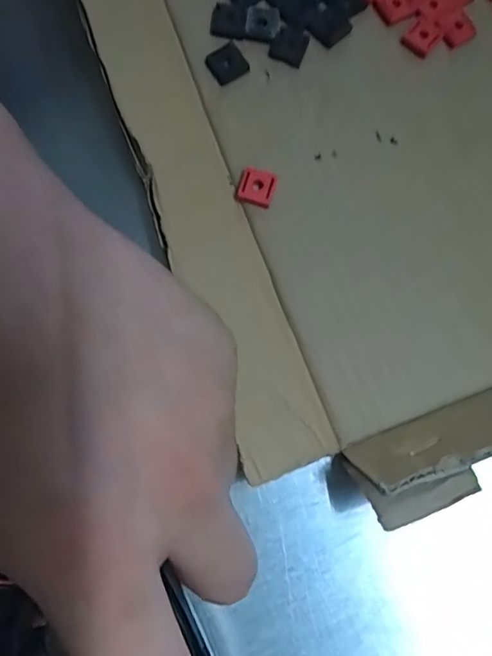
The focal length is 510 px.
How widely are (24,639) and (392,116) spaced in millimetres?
218

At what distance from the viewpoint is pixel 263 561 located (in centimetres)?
17.1

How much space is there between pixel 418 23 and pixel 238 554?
21.4 centimetres

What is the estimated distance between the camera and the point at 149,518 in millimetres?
109

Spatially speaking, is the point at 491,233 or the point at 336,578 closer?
the point at 336,578

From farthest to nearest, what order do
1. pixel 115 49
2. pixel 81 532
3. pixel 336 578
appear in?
pixel 115 49
pixel 336 578
pixel 81 532

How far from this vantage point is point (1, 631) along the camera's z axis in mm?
136

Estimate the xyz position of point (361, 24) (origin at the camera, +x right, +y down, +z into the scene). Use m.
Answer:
(0.048, -0.126, 0.211)

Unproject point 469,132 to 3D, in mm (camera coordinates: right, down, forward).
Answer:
(92, -81, 210)

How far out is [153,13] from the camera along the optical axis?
28.7 centimetres

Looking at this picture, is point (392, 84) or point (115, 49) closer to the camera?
point (392, 84)

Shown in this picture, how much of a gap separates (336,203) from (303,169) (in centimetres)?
1.9

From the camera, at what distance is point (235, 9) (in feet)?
0.67

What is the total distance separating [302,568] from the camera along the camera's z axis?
0.17 metres

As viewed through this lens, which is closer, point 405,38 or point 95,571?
point 95,571

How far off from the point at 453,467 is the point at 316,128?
13.5 cm

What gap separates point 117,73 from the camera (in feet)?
1.08

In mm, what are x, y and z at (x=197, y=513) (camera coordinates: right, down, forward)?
(-11, 44, 120)

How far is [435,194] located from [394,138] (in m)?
0.03

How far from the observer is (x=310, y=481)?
7.02 inches

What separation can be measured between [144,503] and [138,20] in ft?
0.91

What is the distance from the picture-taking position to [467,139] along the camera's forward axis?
0.21 m

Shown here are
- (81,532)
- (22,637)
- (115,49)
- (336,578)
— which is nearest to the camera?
(81,532)
